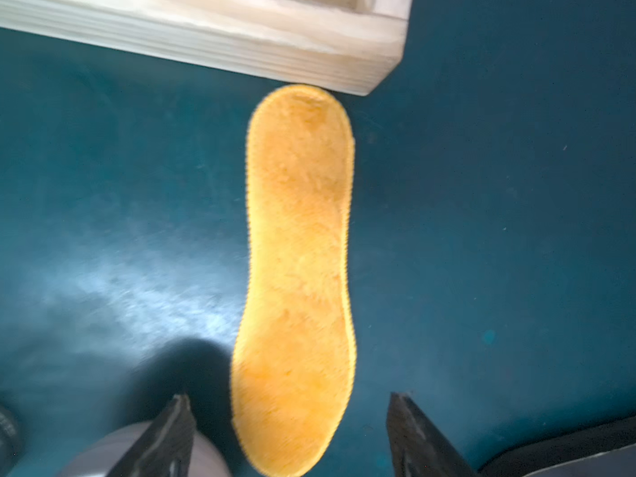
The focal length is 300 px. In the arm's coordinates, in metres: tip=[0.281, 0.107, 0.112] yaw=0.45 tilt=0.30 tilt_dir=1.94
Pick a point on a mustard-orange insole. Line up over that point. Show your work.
Mustard-orange insole: at (296, 281)
Going straight down, the gripper lands at: (284, 301)
Gap right in the picture: about 0.008 m
Gap up in the picture: about 0.012 m
Picture right, in the arm's axes = (cos(yaw), sin(yaw)) = (cos(0.45), sin(0.45)) = (0.900, 0.435)
Picture up, in the arm's axes = (-sin(yaw), cos(yaw)) = (-0.435, 0.900)
Move = gap right * picture right + gap up * picture up = 0.008 * (0.900, 0.435) + 0.012 * (-0.435, 0.900) = (0.002, 0.014) m
Goal = tip + move = (0.281, 0.107) + (0.002, 0.014) = (0.283, 0.121) m
Length of the move = sqrt(0.002^2 + 0.014^2) = 0.014 m
Lined up before the move (within 0.02 m)? 0.014 < 0.02, so yes
